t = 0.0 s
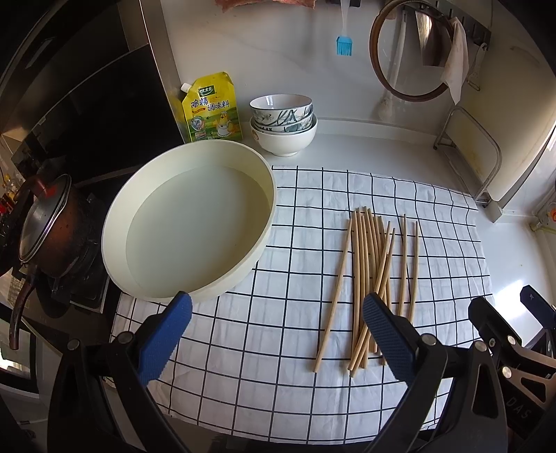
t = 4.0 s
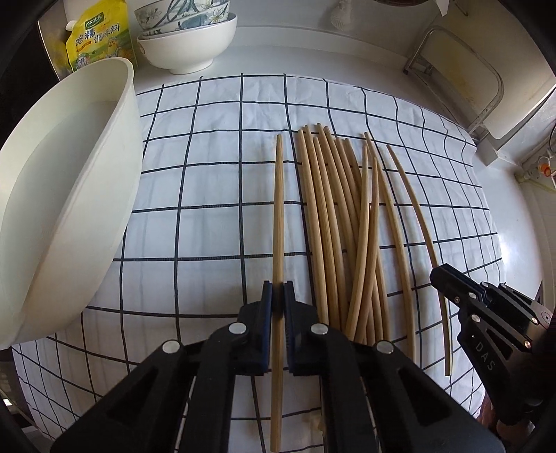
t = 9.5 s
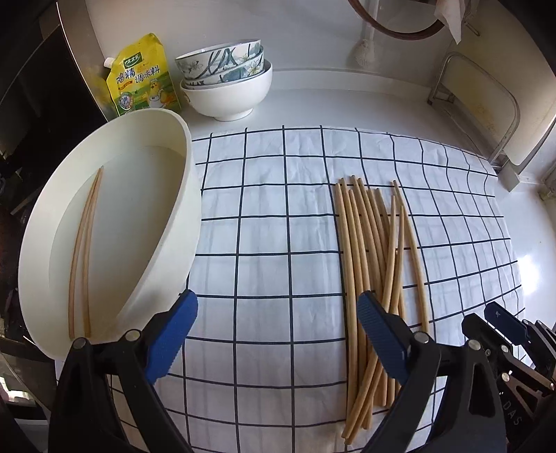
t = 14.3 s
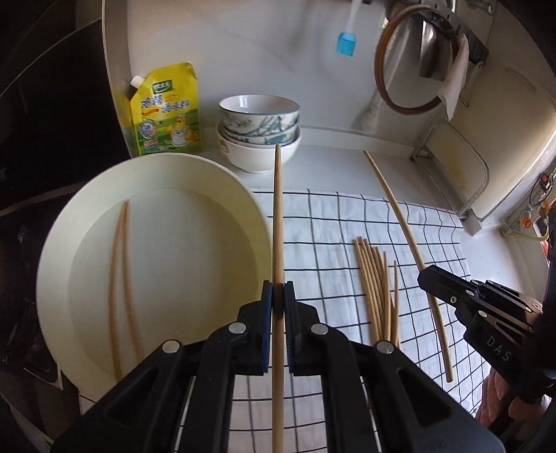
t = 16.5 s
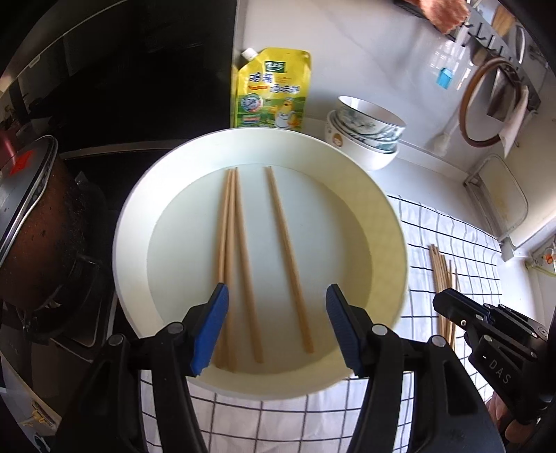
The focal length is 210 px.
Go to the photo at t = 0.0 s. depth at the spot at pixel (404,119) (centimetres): 42
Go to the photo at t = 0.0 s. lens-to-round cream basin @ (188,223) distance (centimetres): 32
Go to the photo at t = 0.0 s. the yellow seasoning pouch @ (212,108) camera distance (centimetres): 41
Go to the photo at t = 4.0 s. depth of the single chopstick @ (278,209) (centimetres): 15
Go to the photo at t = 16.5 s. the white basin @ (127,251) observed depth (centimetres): 16
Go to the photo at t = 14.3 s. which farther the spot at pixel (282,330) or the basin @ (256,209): basin @ (256,209)
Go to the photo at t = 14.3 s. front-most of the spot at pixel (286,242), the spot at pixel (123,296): spot at pixel (123,296)
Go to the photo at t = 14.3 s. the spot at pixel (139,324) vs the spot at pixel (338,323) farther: spot at pixel (338,323)
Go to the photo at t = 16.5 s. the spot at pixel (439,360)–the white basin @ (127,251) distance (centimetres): 23
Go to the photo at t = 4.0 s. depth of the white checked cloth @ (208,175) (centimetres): 16
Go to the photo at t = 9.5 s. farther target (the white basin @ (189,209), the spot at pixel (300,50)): spot at pixel (300,50)
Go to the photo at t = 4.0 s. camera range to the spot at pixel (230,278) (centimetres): 14
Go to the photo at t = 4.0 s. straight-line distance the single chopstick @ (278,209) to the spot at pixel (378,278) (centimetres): 9
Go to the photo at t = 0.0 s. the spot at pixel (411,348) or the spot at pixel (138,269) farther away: spot at pixel (138,269)
